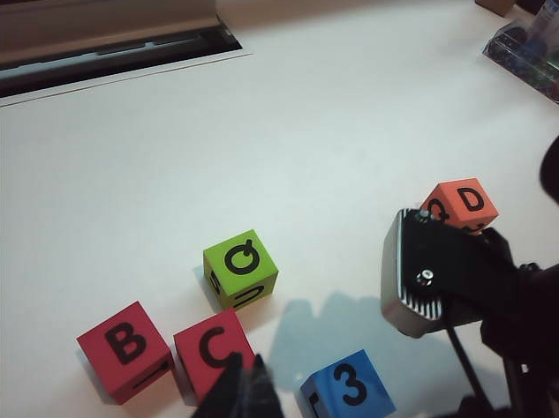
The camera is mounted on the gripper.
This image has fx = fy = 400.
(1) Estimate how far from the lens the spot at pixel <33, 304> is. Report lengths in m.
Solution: 0.364 metres
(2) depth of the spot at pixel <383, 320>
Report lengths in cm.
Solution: 40.1 centimetres
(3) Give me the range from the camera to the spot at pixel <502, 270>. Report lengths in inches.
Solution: 9.3 inches
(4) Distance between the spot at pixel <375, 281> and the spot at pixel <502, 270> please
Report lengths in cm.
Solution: 19.5 centimetres
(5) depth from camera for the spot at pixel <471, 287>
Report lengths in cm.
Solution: 20.5 centimetres
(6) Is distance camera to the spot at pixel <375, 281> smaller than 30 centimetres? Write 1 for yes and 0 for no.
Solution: 0
